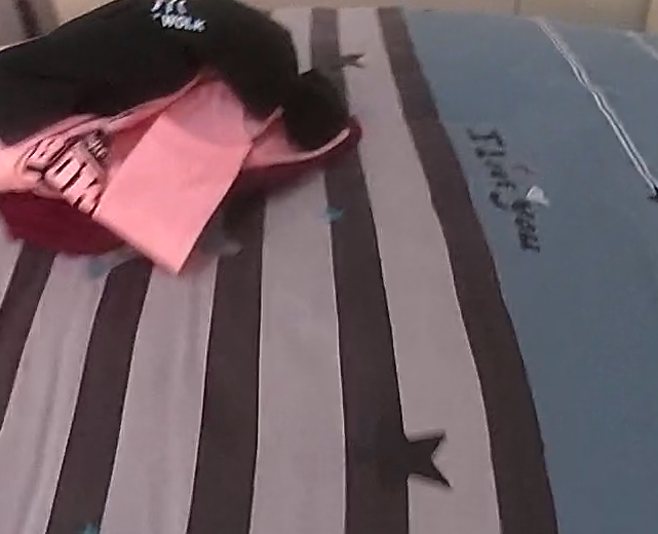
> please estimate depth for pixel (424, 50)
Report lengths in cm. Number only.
83.2
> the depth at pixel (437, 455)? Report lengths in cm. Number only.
39.9
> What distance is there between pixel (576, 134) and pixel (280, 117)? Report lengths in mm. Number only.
346
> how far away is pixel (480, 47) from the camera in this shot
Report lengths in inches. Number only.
33.4
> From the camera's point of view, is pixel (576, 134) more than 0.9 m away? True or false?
False.
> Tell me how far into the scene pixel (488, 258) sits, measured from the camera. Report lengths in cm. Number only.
53.5
